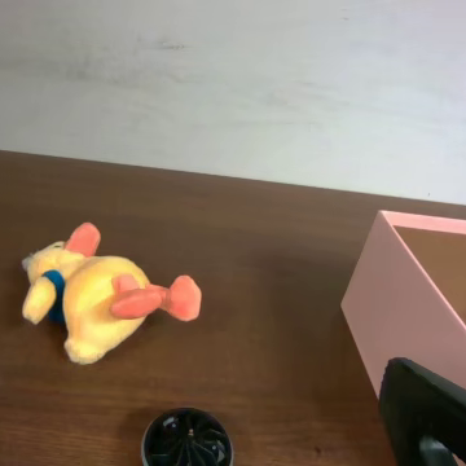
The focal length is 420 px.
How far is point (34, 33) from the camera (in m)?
0.53
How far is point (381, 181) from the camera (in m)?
0.62
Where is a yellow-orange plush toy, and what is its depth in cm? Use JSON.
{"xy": [93, 291], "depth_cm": 29.5}
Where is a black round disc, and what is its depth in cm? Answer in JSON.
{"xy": [185, 438], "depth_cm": 24.1}
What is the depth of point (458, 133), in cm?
57.6
